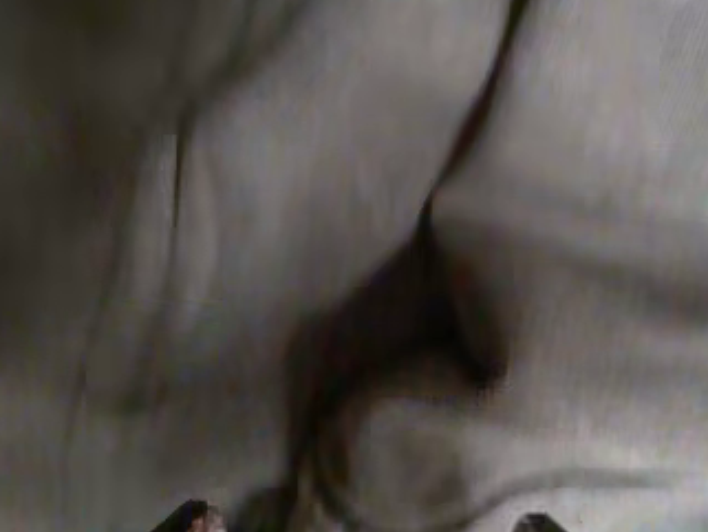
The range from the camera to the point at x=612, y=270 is 13.0 cm.
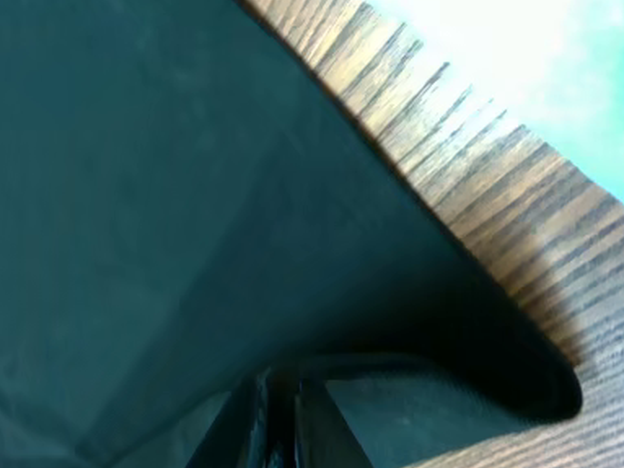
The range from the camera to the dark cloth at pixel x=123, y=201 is 23.6 cm.
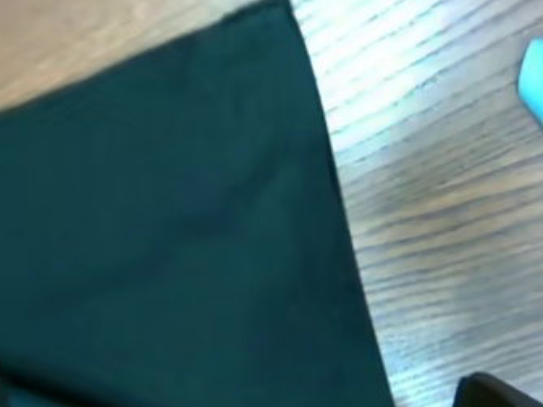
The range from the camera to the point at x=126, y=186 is 30.2 cm.
